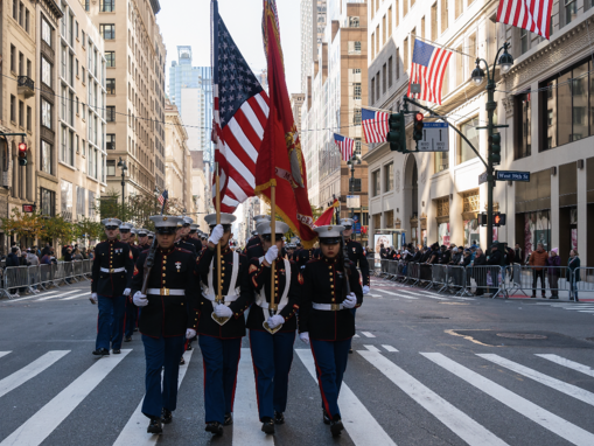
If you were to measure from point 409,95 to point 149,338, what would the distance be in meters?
42.0

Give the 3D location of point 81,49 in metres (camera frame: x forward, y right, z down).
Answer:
(60.46, -19.52, -15.67)

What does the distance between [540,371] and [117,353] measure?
618 cm

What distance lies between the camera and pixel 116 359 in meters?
10.0

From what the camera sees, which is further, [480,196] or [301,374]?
[480,196]

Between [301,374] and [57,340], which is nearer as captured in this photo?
[301,374]

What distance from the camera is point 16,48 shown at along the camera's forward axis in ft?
140

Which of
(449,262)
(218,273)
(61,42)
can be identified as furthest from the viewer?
(61,42)

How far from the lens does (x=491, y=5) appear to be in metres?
35.9

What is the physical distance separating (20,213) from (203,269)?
36055 mm

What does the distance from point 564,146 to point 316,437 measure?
26.4 m

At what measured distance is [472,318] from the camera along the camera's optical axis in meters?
16.1

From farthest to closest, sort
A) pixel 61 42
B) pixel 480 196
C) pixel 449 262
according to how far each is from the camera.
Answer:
pixel 61 42 → pixel 480 196 → pixel 449 262

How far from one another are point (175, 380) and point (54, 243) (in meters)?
45.1

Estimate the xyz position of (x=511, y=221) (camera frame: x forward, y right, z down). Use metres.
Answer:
(34.55, 10.61, -0.09)

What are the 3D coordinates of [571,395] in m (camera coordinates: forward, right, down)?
(8.10, 3.15, 1.98)

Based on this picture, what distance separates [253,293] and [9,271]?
1796 centimetres

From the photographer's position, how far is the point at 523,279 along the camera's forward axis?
22.7 meters

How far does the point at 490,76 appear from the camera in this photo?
2438 centimetres

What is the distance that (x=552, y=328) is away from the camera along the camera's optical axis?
14187 millimetres

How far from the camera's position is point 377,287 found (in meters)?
28.4

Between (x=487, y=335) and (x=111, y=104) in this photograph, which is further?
(x=111, y=104)

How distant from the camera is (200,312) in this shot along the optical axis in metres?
6.32
